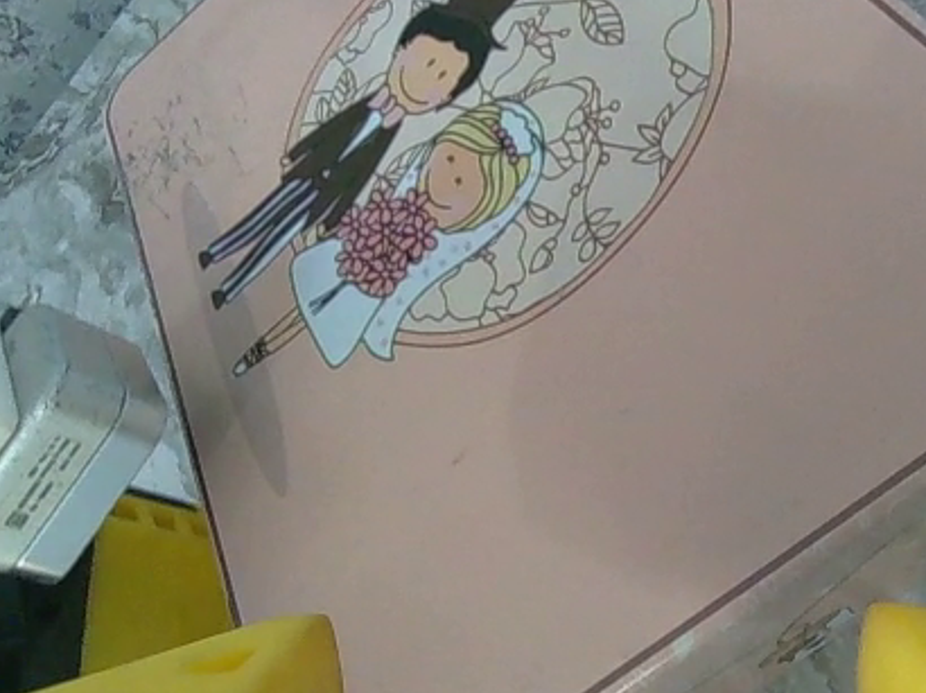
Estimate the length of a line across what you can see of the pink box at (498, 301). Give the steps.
True size ≈ 17.5 cm
Opposite edges: (206, 507), (910, 13)
Size in the image = √((910 - 206)² + (507 - 13)²) = 860 px
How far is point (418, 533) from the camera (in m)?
0.17
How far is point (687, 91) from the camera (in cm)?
17.1
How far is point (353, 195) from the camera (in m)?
0.20
